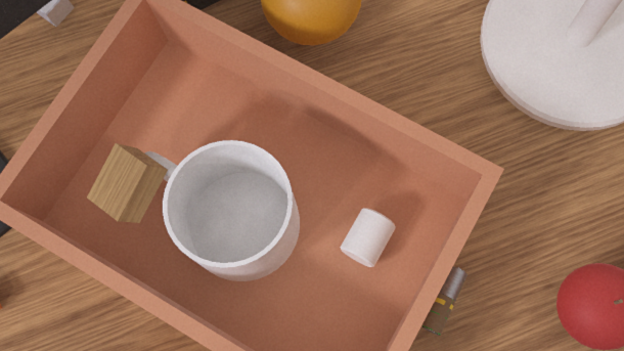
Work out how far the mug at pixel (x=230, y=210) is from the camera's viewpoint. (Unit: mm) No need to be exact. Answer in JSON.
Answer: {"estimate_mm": 547}
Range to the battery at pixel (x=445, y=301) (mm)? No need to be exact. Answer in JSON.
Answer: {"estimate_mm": 514}
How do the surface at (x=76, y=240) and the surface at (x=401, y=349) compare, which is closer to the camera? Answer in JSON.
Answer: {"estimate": "surface at (x=401, y=349)"}
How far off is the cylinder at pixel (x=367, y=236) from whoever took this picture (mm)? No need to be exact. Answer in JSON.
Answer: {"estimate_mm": 511}
